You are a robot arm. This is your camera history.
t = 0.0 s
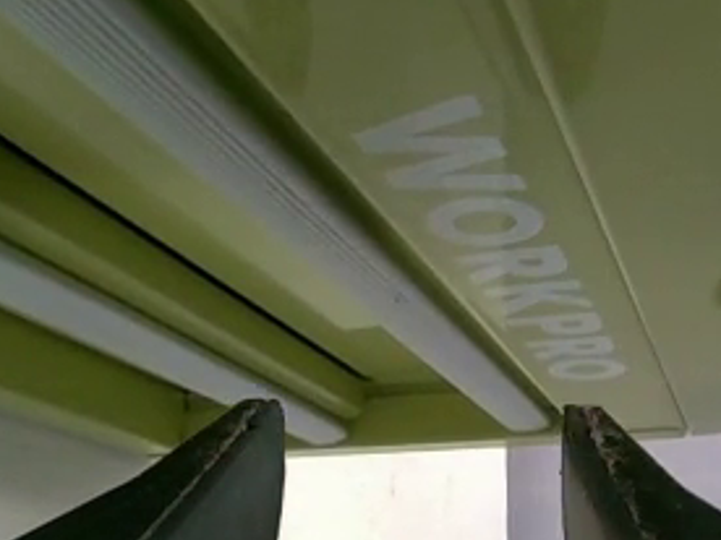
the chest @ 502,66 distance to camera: 11 cm
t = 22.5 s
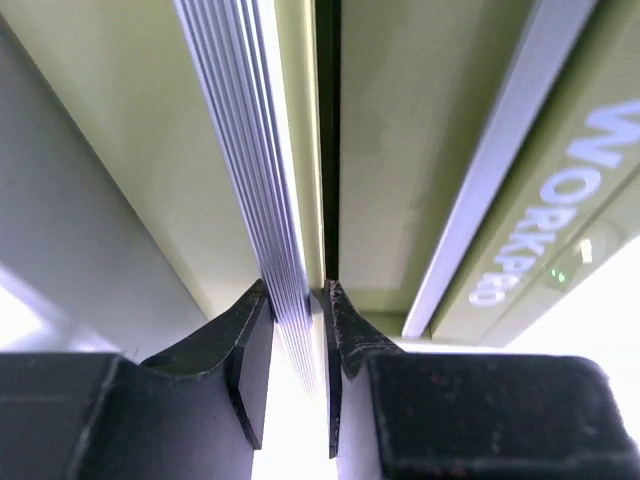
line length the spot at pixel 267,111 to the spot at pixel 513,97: 7 cm
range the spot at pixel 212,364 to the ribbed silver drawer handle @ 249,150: 5 cm
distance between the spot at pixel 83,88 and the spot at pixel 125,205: 6 cm
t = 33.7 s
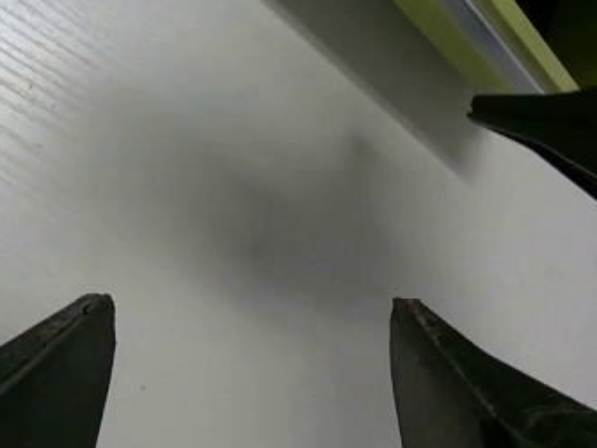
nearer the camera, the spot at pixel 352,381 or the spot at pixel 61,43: The spot at pixel 61,43
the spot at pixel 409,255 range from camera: 39 cm
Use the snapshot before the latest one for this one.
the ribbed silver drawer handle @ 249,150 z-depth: 10 cm
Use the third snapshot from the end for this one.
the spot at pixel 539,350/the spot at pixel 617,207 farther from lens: The spot at pixel 539,350
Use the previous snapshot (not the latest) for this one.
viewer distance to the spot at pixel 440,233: 17 cm
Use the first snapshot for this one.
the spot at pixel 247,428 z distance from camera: 13 cm
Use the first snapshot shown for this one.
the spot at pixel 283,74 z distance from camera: 12 cm
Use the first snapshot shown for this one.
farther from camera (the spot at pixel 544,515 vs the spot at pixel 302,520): The spot at pixel 544,515
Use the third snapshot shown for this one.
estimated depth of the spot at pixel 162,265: 29 cm
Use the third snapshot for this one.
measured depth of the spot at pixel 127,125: 27 cm
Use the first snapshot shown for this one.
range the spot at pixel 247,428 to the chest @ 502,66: 5 cm
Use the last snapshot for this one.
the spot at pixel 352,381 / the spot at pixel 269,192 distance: 12 cm
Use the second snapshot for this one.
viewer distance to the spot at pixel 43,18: 10 cm
